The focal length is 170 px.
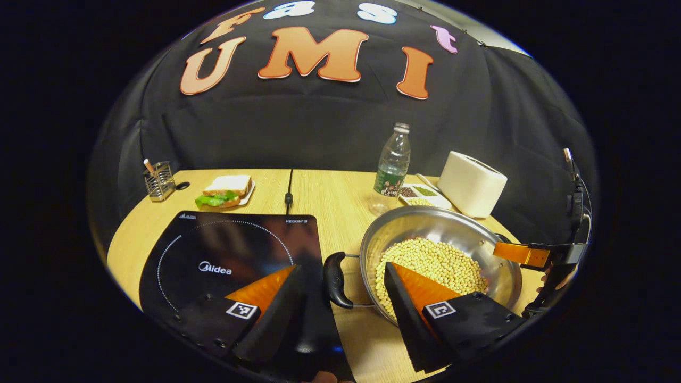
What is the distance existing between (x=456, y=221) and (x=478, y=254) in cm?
9.6

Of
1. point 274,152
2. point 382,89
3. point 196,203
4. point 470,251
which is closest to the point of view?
point 470,251

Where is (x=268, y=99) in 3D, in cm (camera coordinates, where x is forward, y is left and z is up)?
(45.9, 24.0, 36.1)

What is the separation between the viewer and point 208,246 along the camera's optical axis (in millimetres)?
187

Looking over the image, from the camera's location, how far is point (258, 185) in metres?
0.446

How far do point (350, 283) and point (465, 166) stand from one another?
44.0 centimetres

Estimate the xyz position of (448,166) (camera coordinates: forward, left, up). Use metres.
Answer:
(0.450, -0.343, 0.095)

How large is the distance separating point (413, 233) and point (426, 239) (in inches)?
1.34

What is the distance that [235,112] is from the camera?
45.6 centimetres

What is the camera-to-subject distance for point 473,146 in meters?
0.527

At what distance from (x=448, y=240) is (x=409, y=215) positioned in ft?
0.381

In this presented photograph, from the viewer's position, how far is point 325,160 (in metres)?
0.610

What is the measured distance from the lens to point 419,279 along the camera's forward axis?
107 mm

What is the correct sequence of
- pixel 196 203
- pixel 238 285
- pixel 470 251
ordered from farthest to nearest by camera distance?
pixel 196 203
pixel 470 251
pixel 238 285

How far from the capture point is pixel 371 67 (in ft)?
1.356

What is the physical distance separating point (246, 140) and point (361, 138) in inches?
16.42

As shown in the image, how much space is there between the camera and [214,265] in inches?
6.34

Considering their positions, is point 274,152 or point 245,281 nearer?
point 245,281

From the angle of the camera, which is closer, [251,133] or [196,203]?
[196,203]

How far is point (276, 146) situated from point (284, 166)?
0.095m

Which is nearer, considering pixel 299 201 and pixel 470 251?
pixel 470 251

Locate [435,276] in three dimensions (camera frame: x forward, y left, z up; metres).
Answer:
(0.208, -0.152, -0.151)

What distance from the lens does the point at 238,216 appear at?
0.878ft
